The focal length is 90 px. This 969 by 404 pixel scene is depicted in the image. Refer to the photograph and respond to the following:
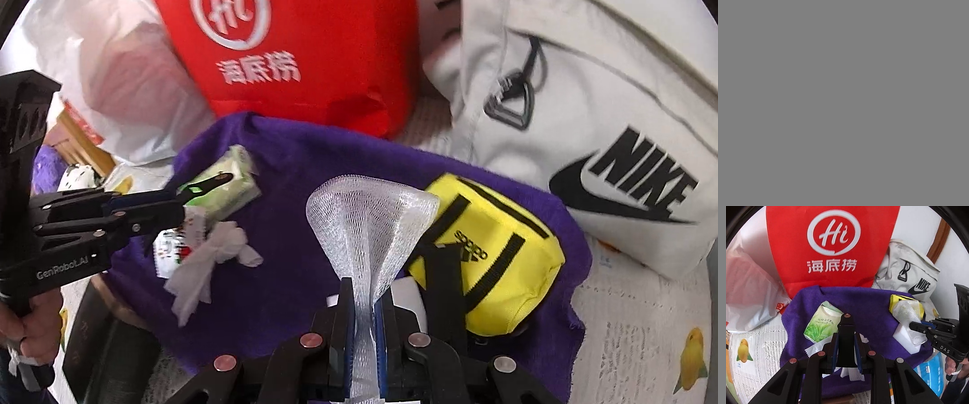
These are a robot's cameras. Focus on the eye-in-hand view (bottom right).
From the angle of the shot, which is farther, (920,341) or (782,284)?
(782,284)

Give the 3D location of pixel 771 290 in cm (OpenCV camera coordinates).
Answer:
(-16.6, -4.8, 15.6)

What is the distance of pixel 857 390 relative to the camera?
0.104 m

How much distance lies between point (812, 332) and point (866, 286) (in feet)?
0.565

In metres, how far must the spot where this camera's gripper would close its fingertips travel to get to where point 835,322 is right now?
0.044

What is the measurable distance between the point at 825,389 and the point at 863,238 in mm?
251

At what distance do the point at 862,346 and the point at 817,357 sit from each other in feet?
0.141

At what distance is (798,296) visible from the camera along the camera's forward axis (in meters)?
0.176

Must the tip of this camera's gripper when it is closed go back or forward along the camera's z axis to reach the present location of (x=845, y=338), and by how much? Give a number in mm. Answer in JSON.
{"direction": "back", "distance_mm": 22}

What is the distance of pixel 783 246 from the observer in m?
0.099

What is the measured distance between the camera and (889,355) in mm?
174

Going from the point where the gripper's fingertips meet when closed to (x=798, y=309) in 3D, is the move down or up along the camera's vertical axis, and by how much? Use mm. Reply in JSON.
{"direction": "up", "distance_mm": 39}

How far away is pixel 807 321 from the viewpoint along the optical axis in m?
0.173

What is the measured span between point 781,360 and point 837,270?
188 mm

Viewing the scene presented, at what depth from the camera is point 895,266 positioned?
0.223 meters

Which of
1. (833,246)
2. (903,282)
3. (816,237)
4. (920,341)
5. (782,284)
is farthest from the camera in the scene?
(903,282)

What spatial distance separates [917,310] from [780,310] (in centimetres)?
31.8

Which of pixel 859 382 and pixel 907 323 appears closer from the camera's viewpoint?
pixel 859 382

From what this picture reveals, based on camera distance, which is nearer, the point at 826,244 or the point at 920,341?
the point at 826,244

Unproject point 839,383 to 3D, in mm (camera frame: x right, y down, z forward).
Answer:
(-10, 117, 119)

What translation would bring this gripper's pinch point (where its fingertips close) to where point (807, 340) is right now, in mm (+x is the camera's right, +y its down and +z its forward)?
(-69, 17, 25)

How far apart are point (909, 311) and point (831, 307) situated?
0.163 meters

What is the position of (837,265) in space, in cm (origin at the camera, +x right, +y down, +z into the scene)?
(-1.6, -8.9, 16.4)

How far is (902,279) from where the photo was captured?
22.8cm

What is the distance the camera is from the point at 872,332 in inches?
7.76

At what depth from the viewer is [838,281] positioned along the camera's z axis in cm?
19.8

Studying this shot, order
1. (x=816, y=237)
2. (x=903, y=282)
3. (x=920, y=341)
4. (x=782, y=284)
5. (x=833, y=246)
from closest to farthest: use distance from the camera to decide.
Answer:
(x=816, y=237), (x=833, y=246), (x=920, y=341), (x=782, y=284), (x=903, y=282)
